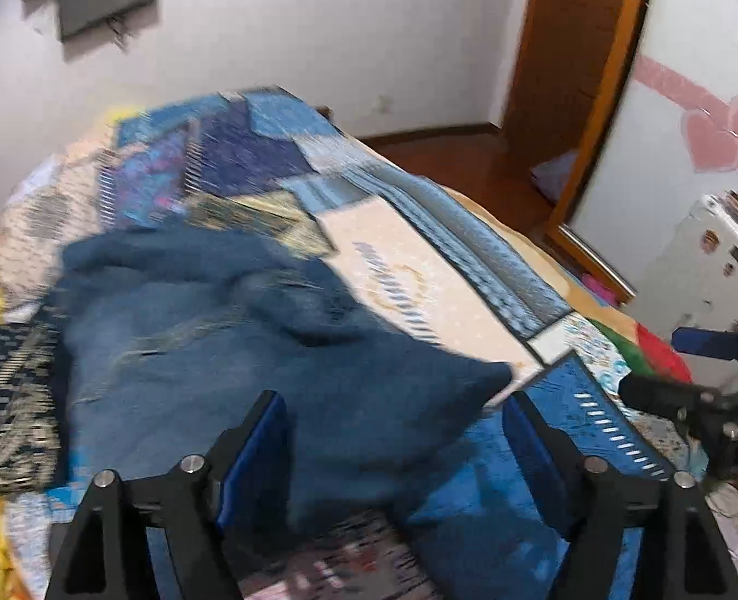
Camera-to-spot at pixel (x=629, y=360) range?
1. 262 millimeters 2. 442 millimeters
1
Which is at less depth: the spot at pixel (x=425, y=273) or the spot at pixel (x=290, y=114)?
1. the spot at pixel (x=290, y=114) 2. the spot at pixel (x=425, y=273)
2
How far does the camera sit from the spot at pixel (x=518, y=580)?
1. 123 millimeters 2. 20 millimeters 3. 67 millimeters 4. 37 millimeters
1
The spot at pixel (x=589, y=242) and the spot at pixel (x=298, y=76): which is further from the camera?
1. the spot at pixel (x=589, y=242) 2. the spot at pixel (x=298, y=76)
2
